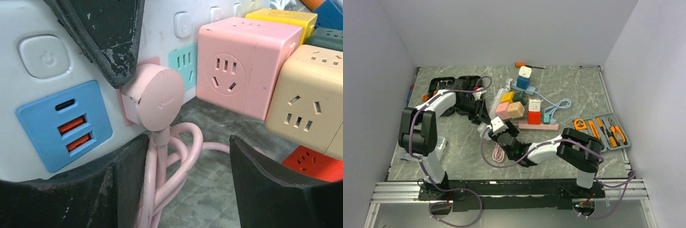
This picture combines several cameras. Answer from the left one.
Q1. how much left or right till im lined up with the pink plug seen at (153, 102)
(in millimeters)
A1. Left: 16 mm.

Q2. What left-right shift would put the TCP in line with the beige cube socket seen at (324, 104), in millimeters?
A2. Right: 81 mm.

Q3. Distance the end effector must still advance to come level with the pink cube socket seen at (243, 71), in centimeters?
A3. 3 cm.

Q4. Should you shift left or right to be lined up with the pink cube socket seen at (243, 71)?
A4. Right.

